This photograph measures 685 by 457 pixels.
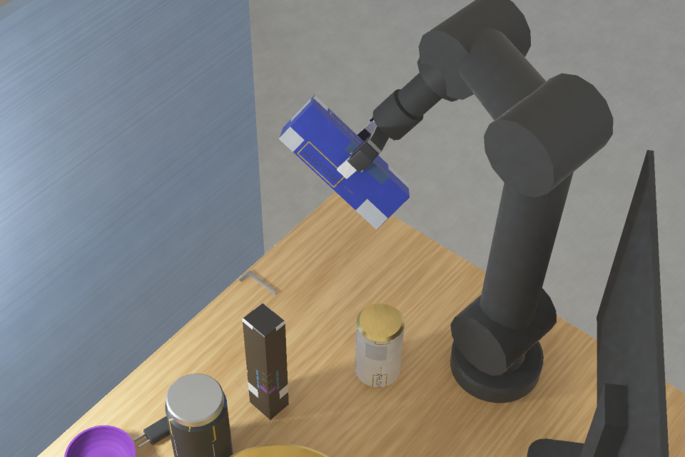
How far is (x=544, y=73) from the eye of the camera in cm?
308.3

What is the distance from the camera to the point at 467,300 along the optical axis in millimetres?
1756

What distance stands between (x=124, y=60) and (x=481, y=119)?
4.912ft

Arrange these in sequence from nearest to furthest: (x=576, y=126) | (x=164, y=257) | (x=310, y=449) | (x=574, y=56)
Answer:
(x=576, y=126) → (x=310, y=449) → (x=164, y=257) → (x=574, y=56)

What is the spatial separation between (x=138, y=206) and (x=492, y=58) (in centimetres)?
68.8

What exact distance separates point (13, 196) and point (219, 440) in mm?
442

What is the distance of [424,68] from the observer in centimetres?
151.7

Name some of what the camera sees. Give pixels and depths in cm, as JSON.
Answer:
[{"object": "can", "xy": [379, 345], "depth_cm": 156.7}, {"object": "hex key", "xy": [258, 280], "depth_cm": 177.0}]

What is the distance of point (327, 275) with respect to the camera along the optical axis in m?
1.785

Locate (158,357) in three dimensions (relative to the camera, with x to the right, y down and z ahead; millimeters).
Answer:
(-269, 188, 1682)

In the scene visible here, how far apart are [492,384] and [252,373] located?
338mm

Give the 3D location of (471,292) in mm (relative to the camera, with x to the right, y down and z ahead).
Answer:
(198, 98, 1767)

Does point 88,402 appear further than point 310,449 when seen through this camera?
Yes

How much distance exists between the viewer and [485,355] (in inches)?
61.93

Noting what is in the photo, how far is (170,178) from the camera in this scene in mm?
1868

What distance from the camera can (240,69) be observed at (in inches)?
73.59

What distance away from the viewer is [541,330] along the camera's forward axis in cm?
158.0
